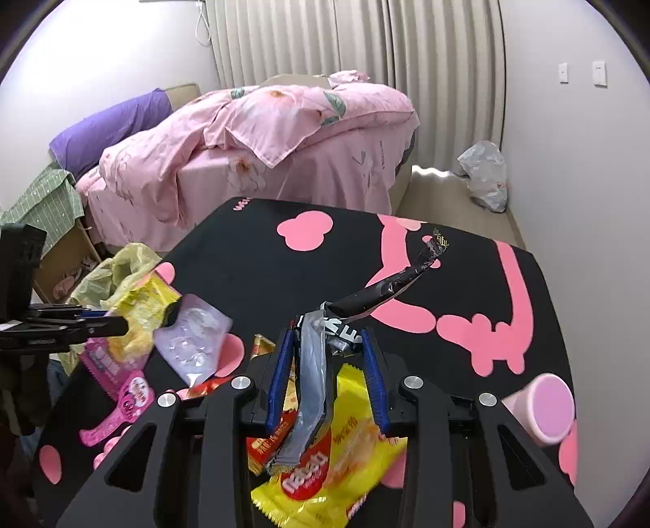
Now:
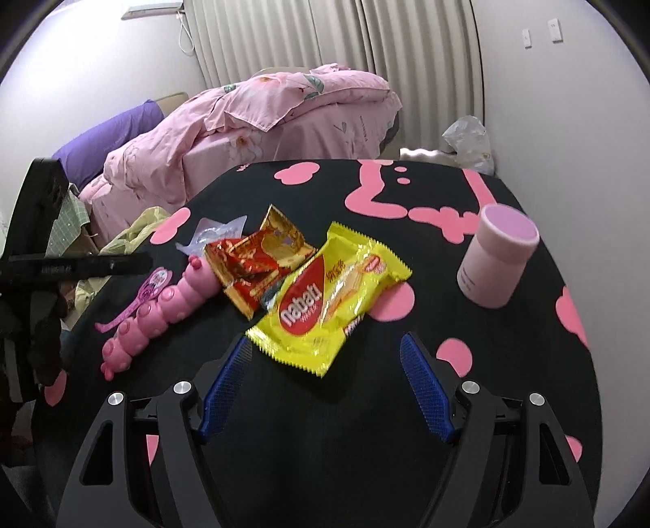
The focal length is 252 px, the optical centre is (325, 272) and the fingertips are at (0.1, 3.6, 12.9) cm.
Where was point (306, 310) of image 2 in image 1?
[310, 476]
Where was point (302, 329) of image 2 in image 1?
[305, 495]
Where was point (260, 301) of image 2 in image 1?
[261, 461]
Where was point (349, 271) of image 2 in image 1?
[360, 430]
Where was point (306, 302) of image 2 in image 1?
[310, 469]
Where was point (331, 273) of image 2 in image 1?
[340, 436]
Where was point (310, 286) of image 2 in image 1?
[314, 455]
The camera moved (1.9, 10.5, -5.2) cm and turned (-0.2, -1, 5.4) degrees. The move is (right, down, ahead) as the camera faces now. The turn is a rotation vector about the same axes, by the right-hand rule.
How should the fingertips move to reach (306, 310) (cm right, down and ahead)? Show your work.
Same point in image 1: (310, 476)
Lens distortion: too large to triangulate
Depth by eye ≈ 17.2 cm
Right of the camera = (x - centre x) * depth / focal length = (306 - 325) * 17.2 / 252 = -1.3 cm
Down from the camera = (y - centre y) * depth / focal length = (310 - 272) * 17.2 / 252 = 2.6 cm
From the fingertips = (right, down, depth) - fingertips = (-1.3, 2.6, 17.2) - (0.1, 3.6, 12.9) = (-1.4, -1.0, 4.3) cm
Between the fingers? no
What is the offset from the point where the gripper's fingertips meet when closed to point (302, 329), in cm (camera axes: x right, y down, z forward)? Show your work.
Same point in image 1: (305, 495)
Lens distortion: too large to triangulate
Depth by eye ≈ 16.4 cm
Right of the camera = (x - centre x) * depth / focal length = (302 - 325) * 16.4 / 252 = -1.5 cm
Down from the camera = (y - centre y) * depth / focal length = (329 - 272) * 16.4 / 252 = 3.7 cm
From the fingertips = (right, down, depth) - fingertips = (-1.5, 3.7, 16.4) - (0.1, 3.6, 12.9) = (-1.6, 0.1, 3.5) cm
Between the fingers? no
